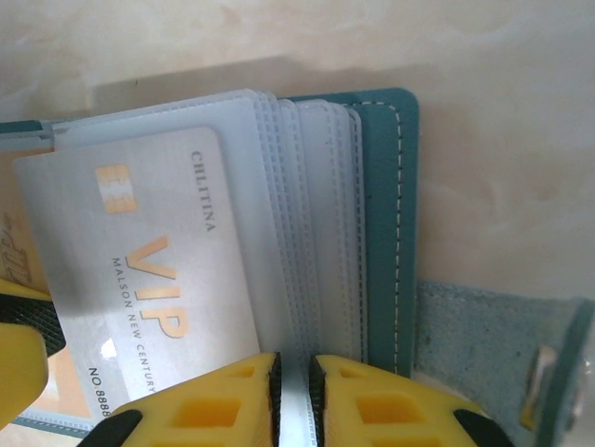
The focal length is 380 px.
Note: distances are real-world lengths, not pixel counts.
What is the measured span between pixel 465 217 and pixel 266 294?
0.046 m

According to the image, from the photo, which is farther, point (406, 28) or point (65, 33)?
point (65, 33)

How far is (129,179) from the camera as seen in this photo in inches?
3.27

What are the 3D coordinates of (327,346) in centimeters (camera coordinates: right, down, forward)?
(0.7, 2.9, 8.9)

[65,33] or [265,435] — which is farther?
[65,33]

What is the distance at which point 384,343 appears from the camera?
8.6cm

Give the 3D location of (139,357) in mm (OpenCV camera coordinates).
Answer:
(-41, 34, 95)

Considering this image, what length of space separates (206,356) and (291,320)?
24 mm

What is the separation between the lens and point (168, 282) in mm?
88

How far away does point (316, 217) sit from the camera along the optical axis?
8.2 cm

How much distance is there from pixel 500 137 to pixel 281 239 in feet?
0.160

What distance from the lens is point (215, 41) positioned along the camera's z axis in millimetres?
87

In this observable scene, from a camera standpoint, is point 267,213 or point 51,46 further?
point 51,46

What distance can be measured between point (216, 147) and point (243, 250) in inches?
0.90

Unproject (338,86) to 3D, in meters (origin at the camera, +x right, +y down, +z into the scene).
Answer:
(0.009, -0.029, 0.080)

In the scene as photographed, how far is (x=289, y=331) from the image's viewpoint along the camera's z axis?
0.284ft

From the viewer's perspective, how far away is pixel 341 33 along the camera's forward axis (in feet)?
0.256

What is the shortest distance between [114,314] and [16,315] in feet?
0.129

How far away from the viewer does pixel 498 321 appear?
0.080 meters

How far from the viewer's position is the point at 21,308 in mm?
109

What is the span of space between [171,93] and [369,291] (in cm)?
6.8
